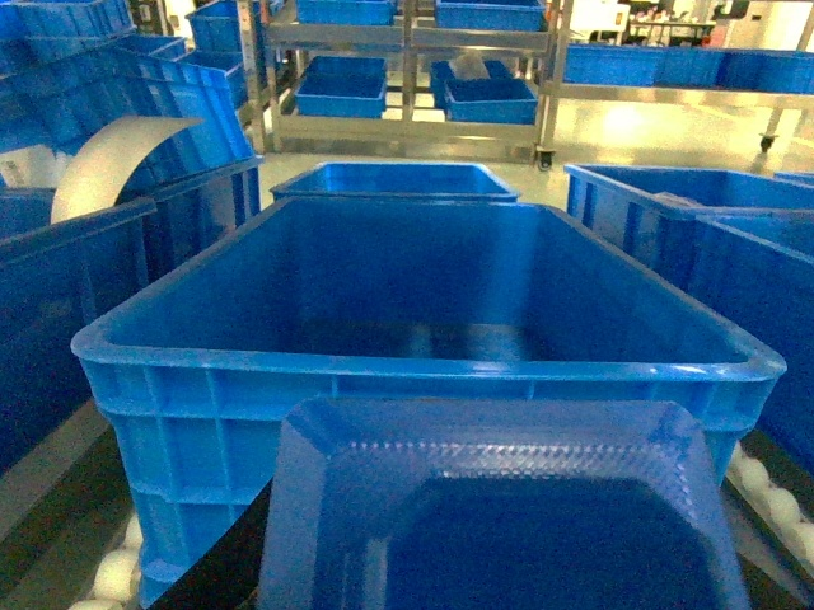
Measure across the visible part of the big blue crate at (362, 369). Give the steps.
Real span: about 31.4 cm
Edges: (113, 425), (688, 298)
Span in the image = sqrt((688 - 113)^2 + (425 - 298)^2) = 589 px
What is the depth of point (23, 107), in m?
0.585
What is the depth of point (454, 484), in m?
0.071
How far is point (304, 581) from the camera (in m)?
0.065
